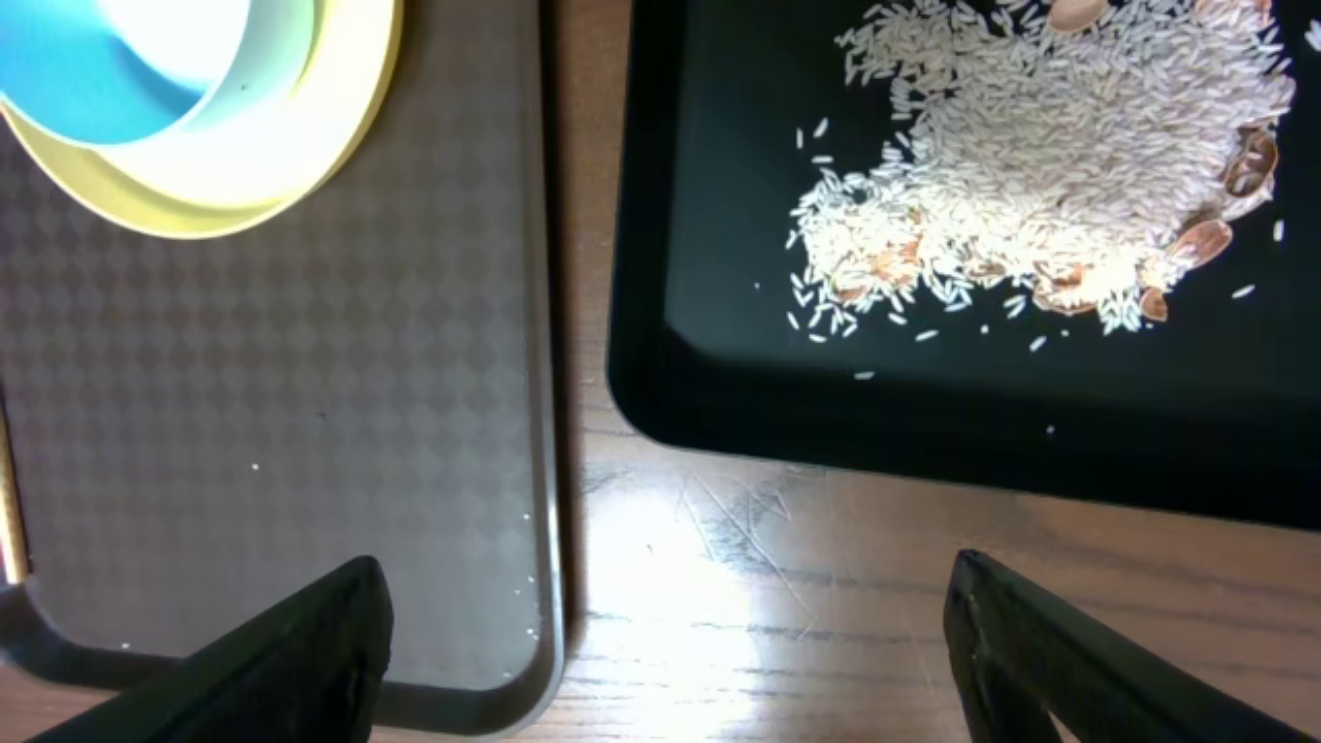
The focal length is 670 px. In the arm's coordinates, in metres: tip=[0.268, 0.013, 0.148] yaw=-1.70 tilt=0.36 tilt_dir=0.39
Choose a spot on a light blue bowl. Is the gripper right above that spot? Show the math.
Light blue bowl: at (85, 81)
Going straight down, the gripper lands at: (732, 415)
Error right in the picture ≈ -0.246 m
Error up in the picture ≈ 0.122 m
Picture right, in the arm's axes = (cos(yaw), sin(yaw)) = (cos(-1.70), sin(-1.70)) = (-0.129, -0.992)
Picture up, in the arm's axes = (-sin(yaw), cos(yaw)) = (0.992, -0.129)
Move = error right × picture right + error up × picture up = -0.246 × (-0.129, -0.992) + 0.122 × (0.992, -0.129) = (0.153, 0.228) m
New position = tip + move = (0.268, 0.013) + (0.153, 0.228) = (0.421, 0.241) m
Distance to move = √(0.153² + 0.228²) = 0.275 m
Lined up (within 0.02 m)? 0.275 ≥ 0.02, so no
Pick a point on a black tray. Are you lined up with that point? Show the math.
Black tray: at (1163, 420)
Going straight down, the gripper lands at: (732, 415)
Error right in the picture ≈ 0.144 m
Error up in the picture ≈ 0.005 m
Picture right, in the arm's axes = (cos(yaw), sin(yaw)) = (cos(-1.70), sin(-1.70)) = (-0.129, -0.992)
Picture up, in the arm's axes = (-sin(yaw), cos(yaw)) = (0.992, -0.129)
Move = error right × picture right + error up × picture up = 0.144 × (-0.129, -0.992) + 0.005 × (0.992, -0.129) = (-0.014, -0.143) m
New position = tip + move = (0.268, 0.013) + (-0.014, -0.143) = (0.254, -0.130) m
Distance to move = √((-0.014)² + (-0.143)²) = 0.144 m
Lined up (within 0.02 m)? 0.144 ≥ 0.02, so no
